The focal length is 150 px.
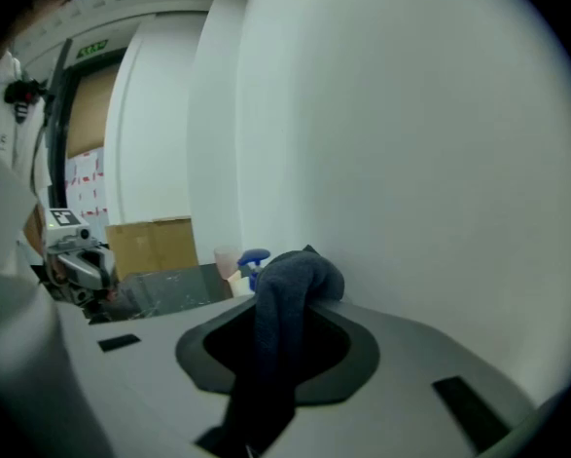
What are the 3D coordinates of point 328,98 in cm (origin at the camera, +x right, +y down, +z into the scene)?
(4.2, -12.2, 10.8)

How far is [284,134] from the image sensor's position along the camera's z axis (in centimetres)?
19.3

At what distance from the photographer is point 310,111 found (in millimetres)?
134

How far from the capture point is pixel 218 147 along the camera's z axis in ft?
1.69

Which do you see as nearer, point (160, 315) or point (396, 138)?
point (396, 138)

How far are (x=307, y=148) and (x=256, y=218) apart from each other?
0.27 meters

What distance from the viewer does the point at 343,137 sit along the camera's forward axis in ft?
0.35

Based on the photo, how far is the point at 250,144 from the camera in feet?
1.18

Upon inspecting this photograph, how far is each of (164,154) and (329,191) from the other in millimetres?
1011

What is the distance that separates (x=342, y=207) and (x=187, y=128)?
0.67 metres

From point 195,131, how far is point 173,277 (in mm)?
581

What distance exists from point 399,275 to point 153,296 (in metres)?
0.56

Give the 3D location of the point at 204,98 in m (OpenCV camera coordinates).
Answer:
(-0.331, -0.545, 0.434)

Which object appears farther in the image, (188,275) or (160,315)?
(188,275)

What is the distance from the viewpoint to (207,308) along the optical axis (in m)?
0.07

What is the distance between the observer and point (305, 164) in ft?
0.53

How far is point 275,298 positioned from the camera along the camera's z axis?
8.9cm

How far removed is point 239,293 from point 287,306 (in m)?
0.33

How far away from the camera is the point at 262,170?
29.8 centimetres

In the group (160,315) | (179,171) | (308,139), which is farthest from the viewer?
(179,171)

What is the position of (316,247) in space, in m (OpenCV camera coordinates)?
(0.036, 0.021, 0.166)

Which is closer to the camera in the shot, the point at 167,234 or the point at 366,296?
the point at 366,296

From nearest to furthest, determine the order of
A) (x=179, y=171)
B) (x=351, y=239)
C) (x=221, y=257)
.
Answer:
(x=351, y=239), (x=221, y=257), (x=179, y=171)
